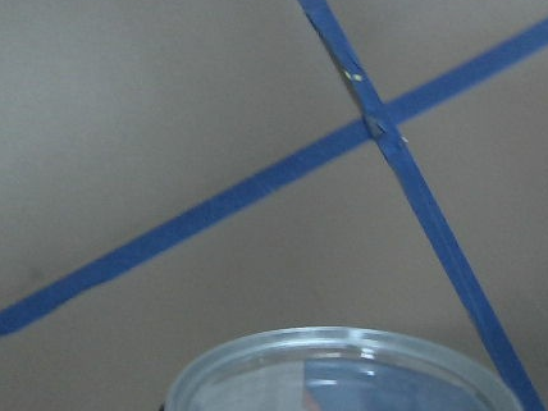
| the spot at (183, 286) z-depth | 23.5 cm |
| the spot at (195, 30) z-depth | 23.3 cm |
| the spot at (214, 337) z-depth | 23.5 cm |
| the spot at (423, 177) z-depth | 23.8 cm |
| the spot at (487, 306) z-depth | 24.0 cm |
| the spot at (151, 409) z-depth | 23.5 cm |
